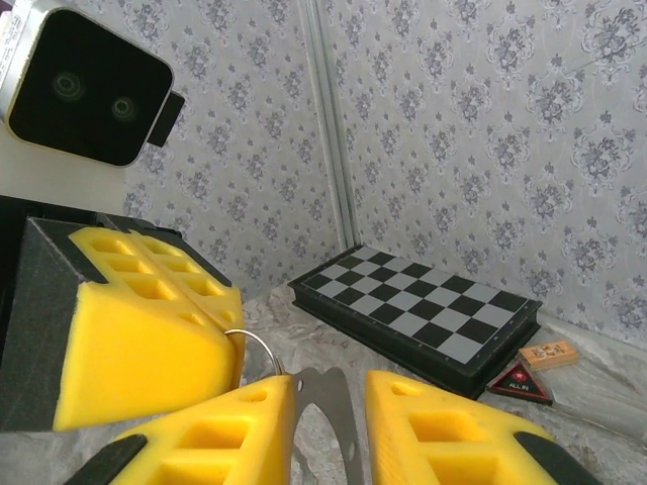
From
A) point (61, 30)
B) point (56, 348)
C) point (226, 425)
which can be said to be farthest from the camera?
point (61, 30)

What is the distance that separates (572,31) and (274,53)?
18.90 inches

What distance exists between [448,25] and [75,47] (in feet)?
1.845

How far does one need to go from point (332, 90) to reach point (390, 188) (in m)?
0.229

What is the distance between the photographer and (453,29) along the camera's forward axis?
0.553m

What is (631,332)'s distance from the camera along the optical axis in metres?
0.507

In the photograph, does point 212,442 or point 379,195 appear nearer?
point 212,442

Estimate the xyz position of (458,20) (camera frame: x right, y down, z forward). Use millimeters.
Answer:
(185, -308, 541)

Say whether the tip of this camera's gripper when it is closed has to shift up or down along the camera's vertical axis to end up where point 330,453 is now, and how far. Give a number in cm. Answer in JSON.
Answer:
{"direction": "down", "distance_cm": 19.6}

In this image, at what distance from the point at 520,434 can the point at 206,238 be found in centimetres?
71.3

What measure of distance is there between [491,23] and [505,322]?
0.390 m

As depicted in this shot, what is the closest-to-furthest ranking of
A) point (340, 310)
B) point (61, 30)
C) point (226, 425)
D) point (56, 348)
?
1. point (226, 425)
2. point (56, 348)
3. point (61, 30)
4. point (340, 310)

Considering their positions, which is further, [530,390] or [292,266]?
[292,266]

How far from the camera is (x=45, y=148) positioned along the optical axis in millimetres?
125

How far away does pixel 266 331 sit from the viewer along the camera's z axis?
65.4cm

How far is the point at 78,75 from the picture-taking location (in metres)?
0.122

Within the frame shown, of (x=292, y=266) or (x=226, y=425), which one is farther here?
(x=292, y=266)

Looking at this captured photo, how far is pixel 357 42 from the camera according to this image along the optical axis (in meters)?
0.702

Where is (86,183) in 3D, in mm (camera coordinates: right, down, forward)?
(-85, -21, 139)

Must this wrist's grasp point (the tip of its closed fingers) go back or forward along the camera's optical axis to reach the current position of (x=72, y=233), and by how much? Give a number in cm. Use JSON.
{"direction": "forward", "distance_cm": 1.7}

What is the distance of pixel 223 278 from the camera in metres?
0.134

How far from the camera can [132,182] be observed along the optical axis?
0.633 metres

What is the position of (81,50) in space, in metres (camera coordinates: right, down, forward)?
(-0.074, -0.059, 0.119)

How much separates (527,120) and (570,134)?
0.057m

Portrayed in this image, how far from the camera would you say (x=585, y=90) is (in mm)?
453

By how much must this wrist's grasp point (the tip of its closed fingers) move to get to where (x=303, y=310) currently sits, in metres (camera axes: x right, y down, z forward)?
(-0.038, 0.083, 0.597)

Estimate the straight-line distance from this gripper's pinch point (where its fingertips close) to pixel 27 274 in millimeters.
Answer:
84
